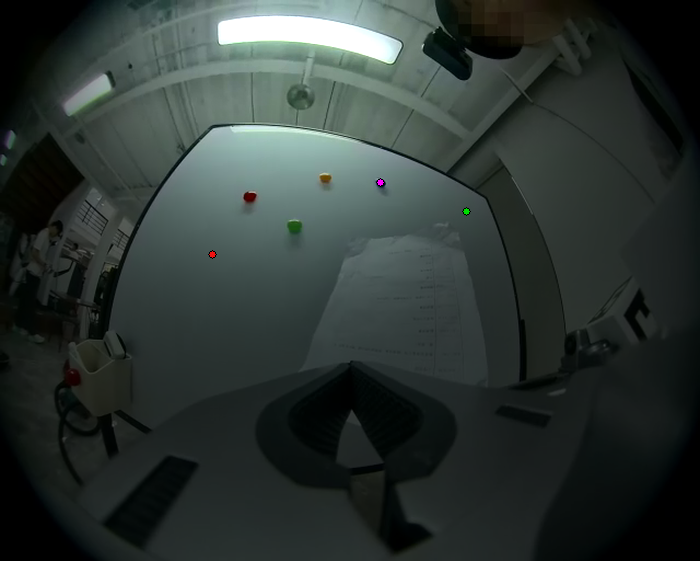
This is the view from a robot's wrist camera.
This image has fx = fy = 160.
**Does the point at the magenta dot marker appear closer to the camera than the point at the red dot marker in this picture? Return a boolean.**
False

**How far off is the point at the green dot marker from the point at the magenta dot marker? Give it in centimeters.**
34.7

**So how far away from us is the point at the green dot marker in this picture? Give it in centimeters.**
48.9

